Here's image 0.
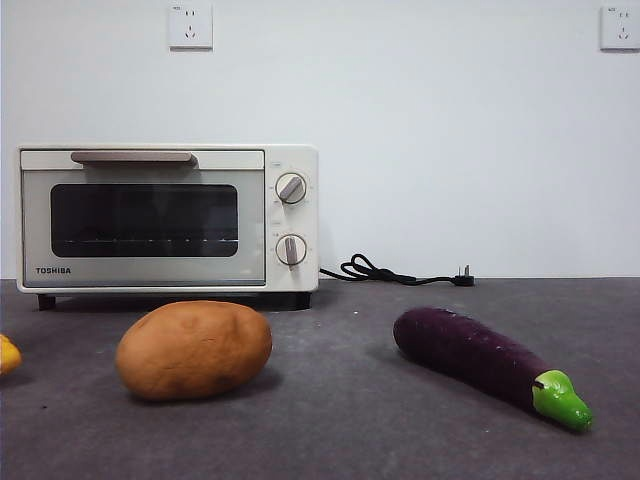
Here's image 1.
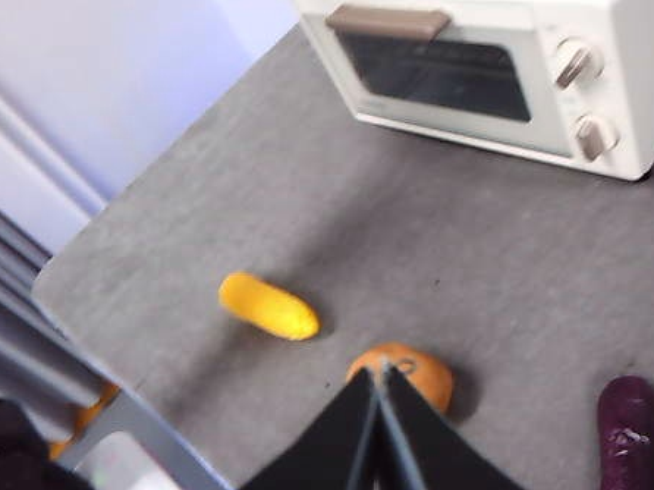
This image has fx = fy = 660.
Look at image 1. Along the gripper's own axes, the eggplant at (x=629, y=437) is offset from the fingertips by six inches right, eight inches down and nine inches forward.
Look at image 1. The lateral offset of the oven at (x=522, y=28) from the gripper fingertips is four inches right.
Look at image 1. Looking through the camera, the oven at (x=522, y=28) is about twenty inches away.
